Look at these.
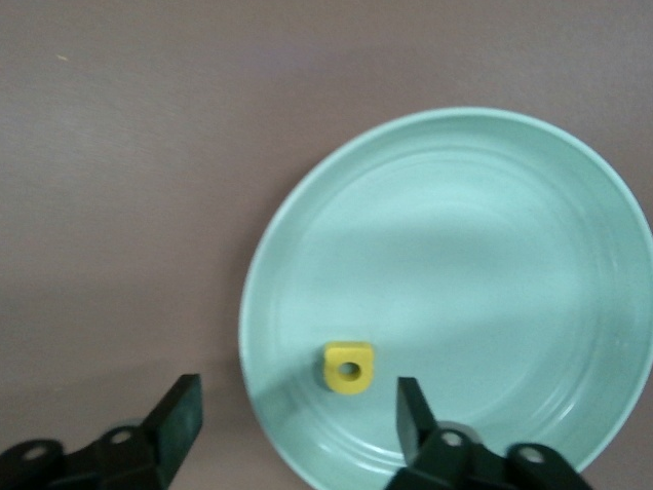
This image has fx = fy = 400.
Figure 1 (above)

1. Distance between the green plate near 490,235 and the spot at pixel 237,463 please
Approx. 0.174 meters.
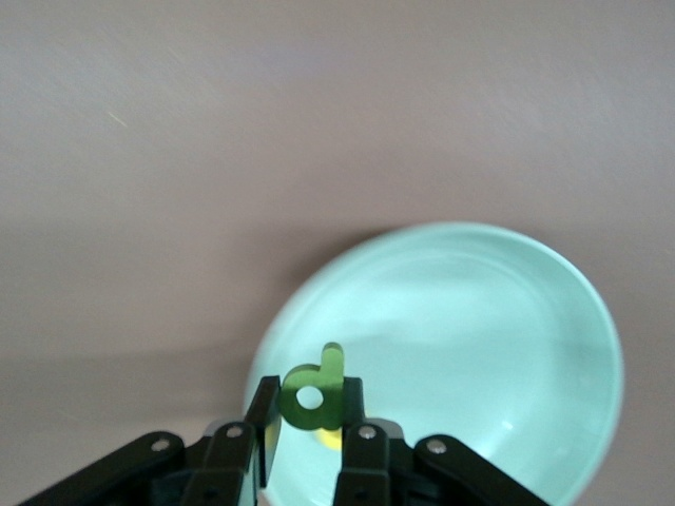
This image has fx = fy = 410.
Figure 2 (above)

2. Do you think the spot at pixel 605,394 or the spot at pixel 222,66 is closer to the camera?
The spot at pixel 222,66.
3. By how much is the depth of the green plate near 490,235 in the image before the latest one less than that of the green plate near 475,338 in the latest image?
0.030 meters.
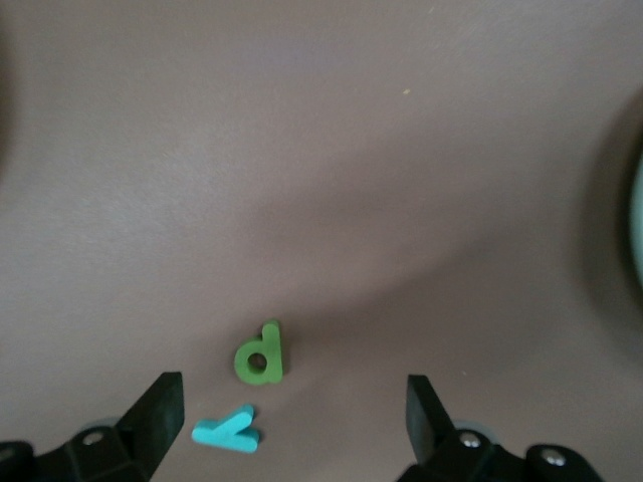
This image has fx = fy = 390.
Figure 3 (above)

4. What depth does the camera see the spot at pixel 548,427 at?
Approx. 0.221 meters.
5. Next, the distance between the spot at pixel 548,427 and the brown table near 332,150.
Approx. 0.199 meters.
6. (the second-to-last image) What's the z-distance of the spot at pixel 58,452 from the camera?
Approx. 0.214 meters.
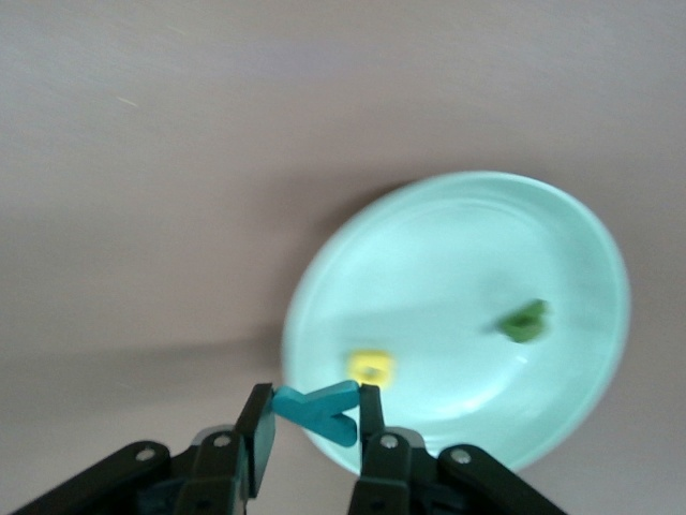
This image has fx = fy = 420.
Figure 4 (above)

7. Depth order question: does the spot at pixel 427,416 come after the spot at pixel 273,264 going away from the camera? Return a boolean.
True
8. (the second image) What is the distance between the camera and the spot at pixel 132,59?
Approx. 0.182 meters.
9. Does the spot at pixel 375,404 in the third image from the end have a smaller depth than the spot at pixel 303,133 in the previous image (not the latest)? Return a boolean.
False
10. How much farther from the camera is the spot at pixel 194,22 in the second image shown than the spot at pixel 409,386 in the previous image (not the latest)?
0.044 meters.
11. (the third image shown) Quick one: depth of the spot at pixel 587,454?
Approx. 0.224 meters.
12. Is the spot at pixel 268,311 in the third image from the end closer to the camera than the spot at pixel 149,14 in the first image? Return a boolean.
False
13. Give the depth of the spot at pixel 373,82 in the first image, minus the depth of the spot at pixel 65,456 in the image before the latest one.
0.086 meters.
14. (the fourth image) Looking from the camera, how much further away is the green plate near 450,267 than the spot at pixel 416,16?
Approx. 0.036 meters.
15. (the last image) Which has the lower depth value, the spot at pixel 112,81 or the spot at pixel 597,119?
The spot at pixel 112,81.
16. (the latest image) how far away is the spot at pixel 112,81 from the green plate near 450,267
Approx. 0.196 meters.
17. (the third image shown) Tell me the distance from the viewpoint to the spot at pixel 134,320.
Approx. 0.203 meters.
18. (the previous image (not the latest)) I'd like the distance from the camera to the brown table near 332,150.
Approx. 0.196 meters.
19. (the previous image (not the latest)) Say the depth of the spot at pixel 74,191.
Approx. 0.193 meters.
